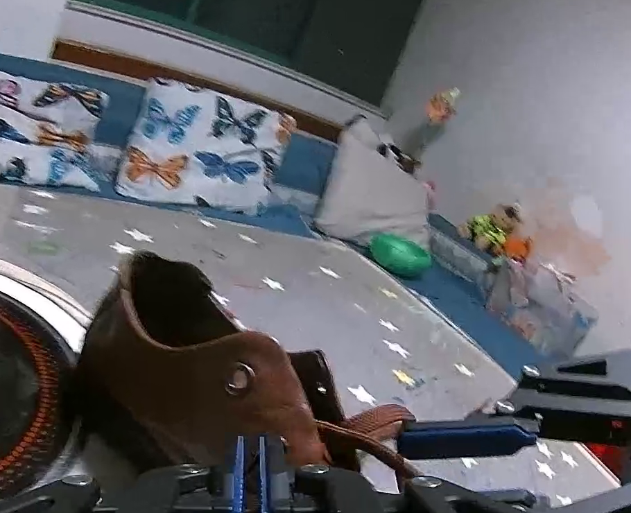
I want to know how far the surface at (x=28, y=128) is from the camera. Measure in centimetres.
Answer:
About 146.4 cm.
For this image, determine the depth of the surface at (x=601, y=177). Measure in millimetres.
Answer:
About 1965 mm.
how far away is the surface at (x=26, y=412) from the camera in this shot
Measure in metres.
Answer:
About 0.227 m.
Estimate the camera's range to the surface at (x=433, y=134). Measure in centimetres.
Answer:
About 281.6 cm.
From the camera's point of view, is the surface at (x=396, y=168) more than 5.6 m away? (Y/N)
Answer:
N.
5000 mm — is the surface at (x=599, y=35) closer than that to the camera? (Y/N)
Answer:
Y.
